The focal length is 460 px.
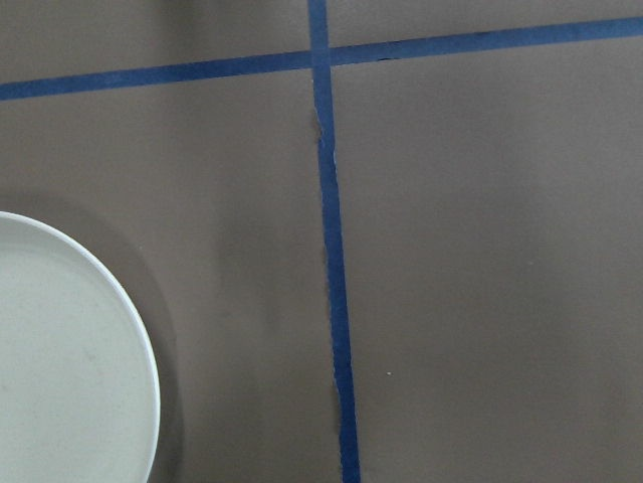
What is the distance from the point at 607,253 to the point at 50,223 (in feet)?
1.023

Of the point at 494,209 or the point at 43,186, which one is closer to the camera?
the point at 494,209

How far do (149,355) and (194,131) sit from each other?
0.126 metres

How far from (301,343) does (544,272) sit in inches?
5.36

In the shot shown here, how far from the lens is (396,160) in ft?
0.836

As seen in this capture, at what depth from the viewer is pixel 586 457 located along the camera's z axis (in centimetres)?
24.5

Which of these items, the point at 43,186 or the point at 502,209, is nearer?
the point at 502,209

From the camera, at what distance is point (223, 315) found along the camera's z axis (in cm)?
26.2

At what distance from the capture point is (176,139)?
265 mm

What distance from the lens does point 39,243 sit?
0.257 m

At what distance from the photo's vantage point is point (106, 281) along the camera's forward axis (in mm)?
251

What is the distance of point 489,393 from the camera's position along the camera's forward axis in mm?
249

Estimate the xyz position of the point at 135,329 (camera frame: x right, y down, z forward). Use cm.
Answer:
(-10.2, 4.9, 25.3)

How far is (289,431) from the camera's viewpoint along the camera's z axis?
0.846 ft

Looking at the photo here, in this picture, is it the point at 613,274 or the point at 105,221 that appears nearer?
the point at 613,274

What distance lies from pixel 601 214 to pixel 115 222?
0.269 metres

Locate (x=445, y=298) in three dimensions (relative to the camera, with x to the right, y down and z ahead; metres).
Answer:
(0.067, 0.032, 0.252)

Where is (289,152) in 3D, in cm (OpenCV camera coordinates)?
(-1.8, -4.9, 26.0)

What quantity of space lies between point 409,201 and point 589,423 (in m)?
0.151

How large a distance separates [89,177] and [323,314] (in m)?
0.156

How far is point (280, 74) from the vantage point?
0.855ft
